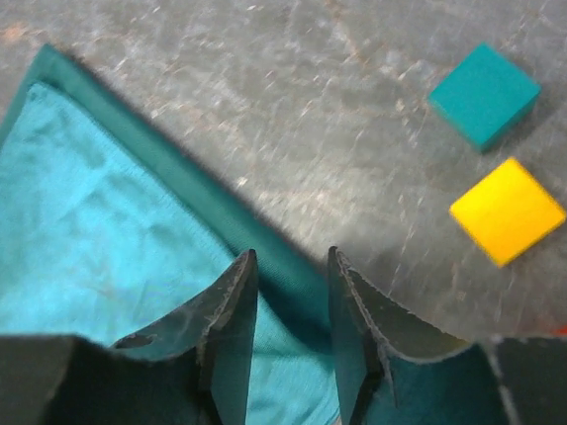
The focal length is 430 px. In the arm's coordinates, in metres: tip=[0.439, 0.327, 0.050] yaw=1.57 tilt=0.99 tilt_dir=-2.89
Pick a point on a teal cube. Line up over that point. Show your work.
Teal cube: pixel (483, 97)
Going straight down, the gripper lands at: (324, 255)
Error right in the picture ≈ 0.063 m
Error up in the picture ≈ 0.053 m
Picture right, in the arm's axes = (cos(yaw), sin(yaw)) = (cos(1.57), sin(1.57)) = (0.001, 1.000)
Picture up, in the arm's axes = (-sin(yaw), cos(yaw)) = (-1.000, 0.001)
Move = error right × picture right + error up × picture up = 0.063 × (0.001, 1.000) + 0.053 × (-1.000, 0.001) = (-0.053, 0.063) m
Target = tip + move = (0.439, 0.327) + (-0.053, 0.063) = (0.386, 0.390) m
Length of the move = √((-0.053)² + 0.063²) = 0.082 m
Lined up to begin with (within 0.02 m)? 0.082 ≥ 0.02, so no
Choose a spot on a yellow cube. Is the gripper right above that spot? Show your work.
Yellow cube: pixel (507, 212)
Going straight down, the gripper lands at: (324, 255)
Error right in the picture ≈ 0.069 m
Error up in the picture ≈ 0.015 m
Picture right, in the arm's axes = (cos(yaw), sin(yaw)) = (cos(1.57), sin(1.57)) = (0.001, 1.000)
Picture up, in the arm's axes = (-sin(yaw), cos(yaw)) = (-1.000, 0.001)
Move = error right × picture right + error up × picture up = 0.069 × (0.001, 1.000) + 0.015 × (-1.000, 0.001) = (-0.015, 0.069) m
Target = tip + move = (0.439, 0.327) + (-0.015, 0.069) = (0.424, 0.396) m
Length of the move = √((-0.015)² + 0.069²) = 0.071 m
Lined up (within 0.02 m)? 0.071 ≥ 0.02, so no
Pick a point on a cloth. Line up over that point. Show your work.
Cloth: pixel (78, 252)
Going straight down, the gripper lands at: (324, 255)
Error right in the picture ≈ -0.147 m
Error up in the picture ≈ -0.002 m
Picture right, in the arm's axes = (cos(yaw), sin(yaw)) = (cos(1.57), sin(1.57)) = (0.001, 1.000)
Picture up, in the arm's axes = (-sin(yaw), cos(yaw)) = (-1.000, 0.001)
Move = error right × picture right + error up × picture up = -0.147 × (0.001, 1.000) + (-0.002) × (-1.000, 0.001) = (0.002, -0.147) m
Target = tip + move = (0.439, 0.327) + (0.002, -0.147) = (0.441, 0.180) m
Length of the move = √(0.002² + (-0.147)²) = 0.147 m
Lined up to begin with (within 0.02 m)? 0.147 ≥ 0.02, so no
